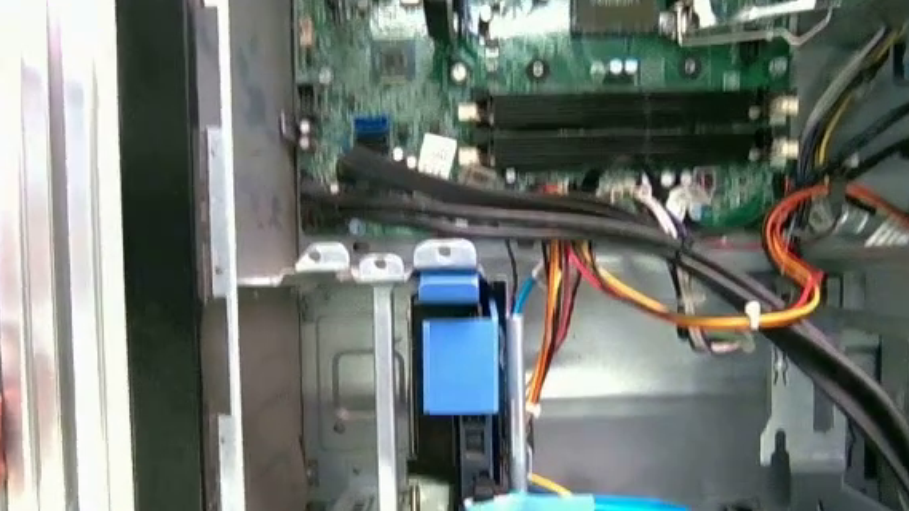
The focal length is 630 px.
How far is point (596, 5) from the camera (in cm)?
30.9
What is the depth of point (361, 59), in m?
0.313
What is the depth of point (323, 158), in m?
0.314
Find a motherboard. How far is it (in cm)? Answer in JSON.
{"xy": [484, 43], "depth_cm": 31.1}
